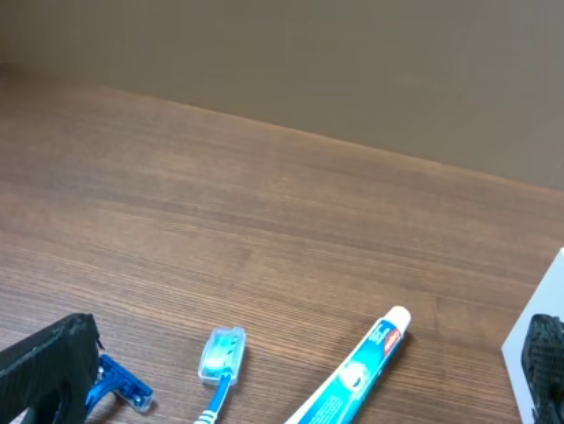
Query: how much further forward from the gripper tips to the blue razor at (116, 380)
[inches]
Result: 4.0 in in the pointing direction.
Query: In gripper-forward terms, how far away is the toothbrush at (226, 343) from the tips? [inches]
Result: Around 5.3 in to go.
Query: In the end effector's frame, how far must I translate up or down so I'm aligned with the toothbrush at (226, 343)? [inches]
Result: You'd move 5.7 in down.
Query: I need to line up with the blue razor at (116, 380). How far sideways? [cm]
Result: 11.0 cm to the left, more or less.
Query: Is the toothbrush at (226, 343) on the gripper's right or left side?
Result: I'm going with left.
